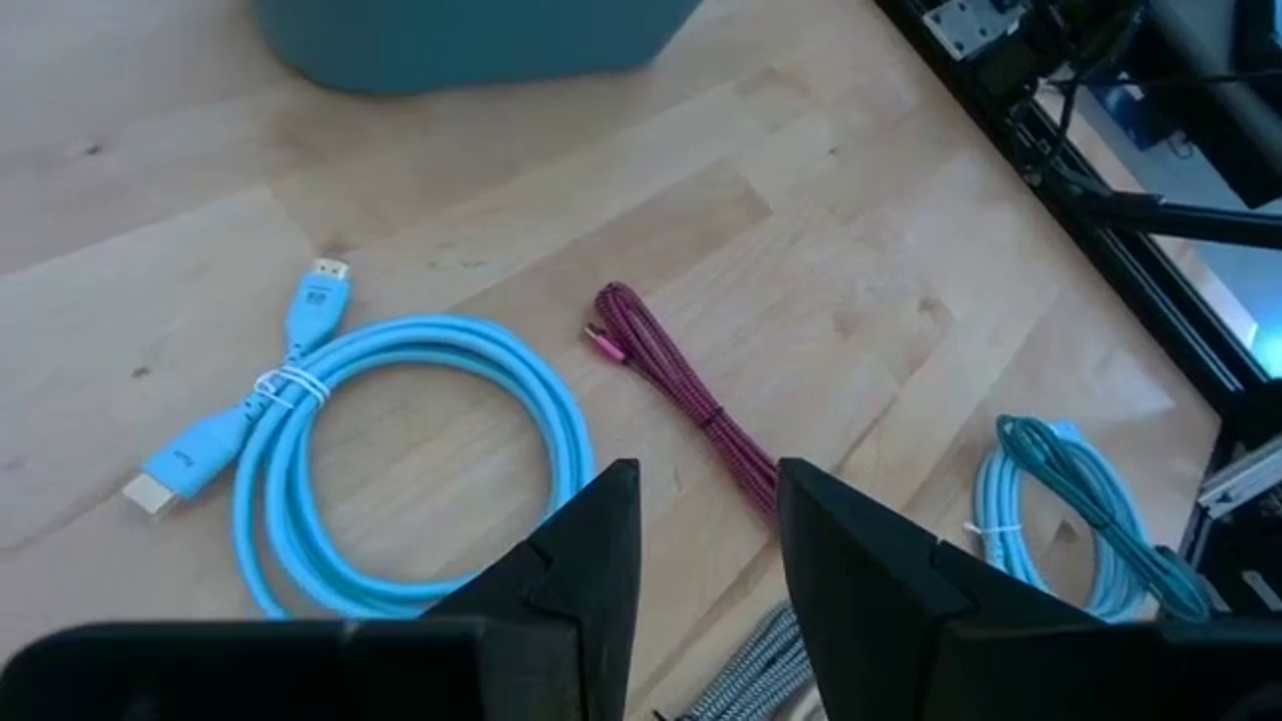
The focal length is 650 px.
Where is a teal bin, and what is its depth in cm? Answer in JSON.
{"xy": [371, 47], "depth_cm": 29.3}
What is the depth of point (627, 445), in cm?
32.0
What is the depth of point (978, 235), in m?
0.52
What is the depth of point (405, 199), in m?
0.32
